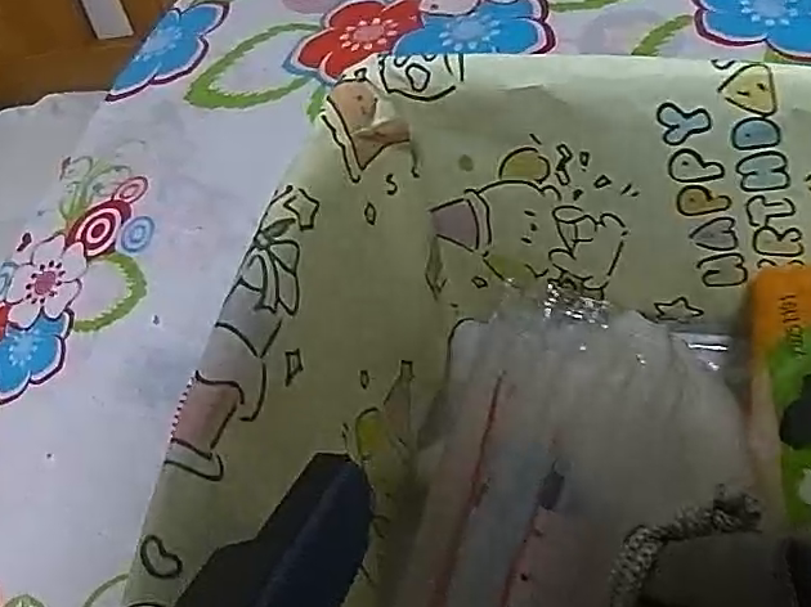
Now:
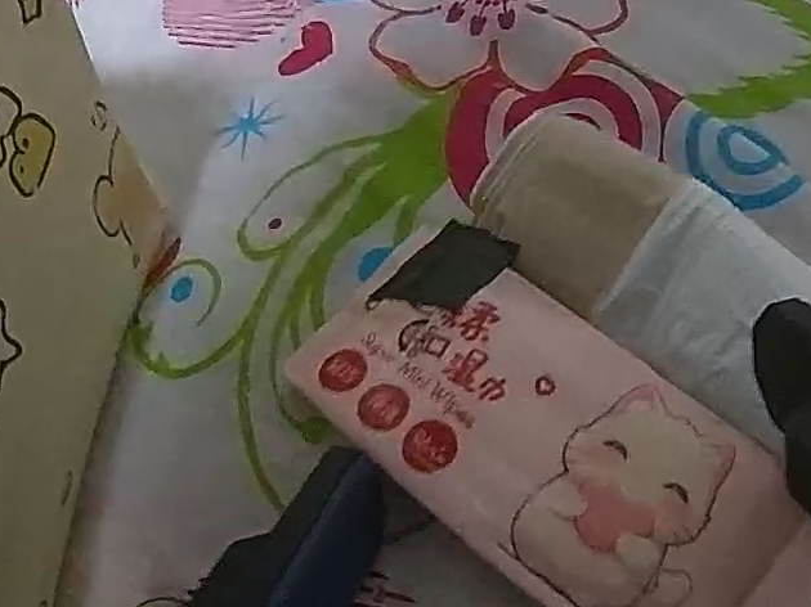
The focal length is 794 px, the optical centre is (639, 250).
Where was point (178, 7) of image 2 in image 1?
out of view
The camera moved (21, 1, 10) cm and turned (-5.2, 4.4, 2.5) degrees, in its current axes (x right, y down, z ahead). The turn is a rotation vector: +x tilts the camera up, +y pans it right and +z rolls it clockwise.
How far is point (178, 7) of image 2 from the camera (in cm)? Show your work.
In image 1: out of view, so can't triangulate
Depth by eye ≈ 19.1 cm
